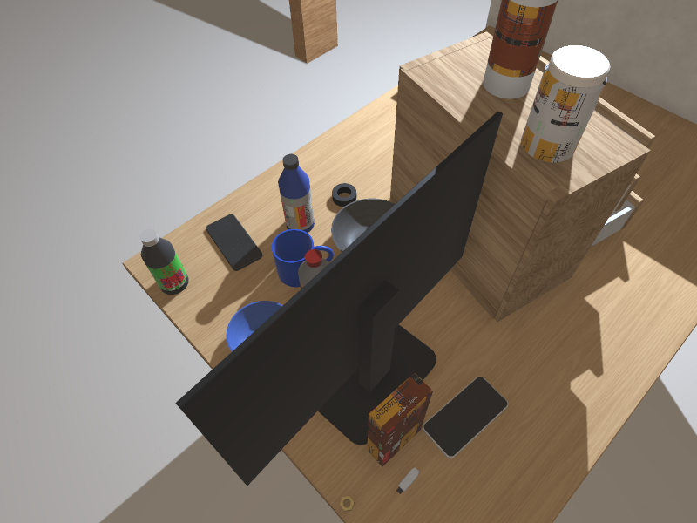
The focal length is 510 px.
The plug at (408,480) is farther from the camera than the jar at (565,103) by 156 mm.
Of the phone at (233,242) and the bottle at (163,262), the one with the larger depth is the phone.
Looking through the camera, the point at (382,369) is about 863 mm away.
